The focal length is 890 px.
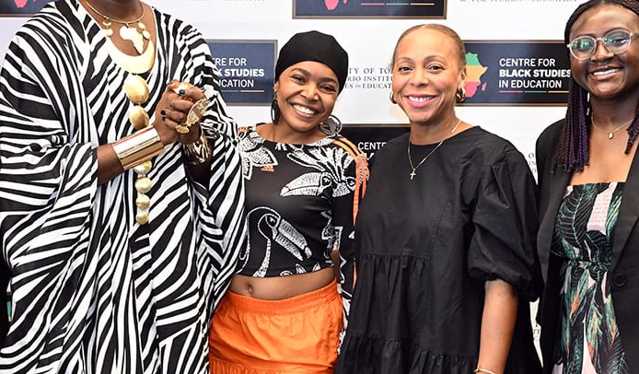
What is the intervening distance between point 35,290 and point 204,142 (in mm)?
643

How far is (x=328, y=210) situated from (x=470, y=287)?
520mm

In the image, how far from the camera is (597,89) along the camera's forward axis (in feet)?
8.21

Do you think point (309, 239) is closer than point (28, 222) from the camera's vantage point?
No

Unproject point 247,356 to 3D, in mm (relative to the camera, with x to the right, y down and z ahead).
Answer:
(-228, 530, 2773)

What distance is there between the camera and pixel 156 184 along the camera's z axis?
247 cm

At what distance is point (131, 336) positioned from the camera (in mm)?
2384

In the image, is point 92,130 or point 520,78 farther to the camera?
point 520,78

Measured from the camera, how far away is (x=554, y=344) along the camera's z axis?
2.65 metres

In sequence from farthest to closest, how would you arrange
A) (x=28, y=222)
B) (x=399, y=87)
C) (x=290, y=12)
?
(x=290, y=12), (x=399, y=87), (x=28, y=222)

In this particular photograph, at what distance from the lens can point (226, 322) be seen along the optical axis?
9.26 feet

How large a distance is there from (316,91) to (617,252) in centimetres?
102

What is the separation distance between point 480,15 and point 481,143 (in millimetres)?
1236

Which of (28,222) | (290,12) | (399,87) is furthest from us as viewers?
(290,12)

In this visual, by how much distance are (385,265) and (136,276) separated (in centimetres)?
73

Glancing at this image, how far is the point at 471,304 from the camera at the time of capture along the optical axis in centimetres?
260

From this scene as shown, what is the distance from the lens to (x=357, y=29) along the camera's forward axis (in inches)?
145

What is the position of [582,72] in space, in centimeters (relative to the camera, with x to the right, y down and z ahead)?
(71, -31, 253)

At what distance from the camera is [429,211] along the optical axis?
2.61 m

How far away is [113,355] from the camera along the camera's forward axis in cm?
236

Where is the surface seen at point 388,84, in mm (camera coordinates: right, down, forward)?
(278, -424, 3739)

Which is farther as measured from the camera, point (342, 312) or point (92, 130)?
point (342, 312)

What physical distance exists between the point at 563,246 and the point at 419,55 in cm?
67
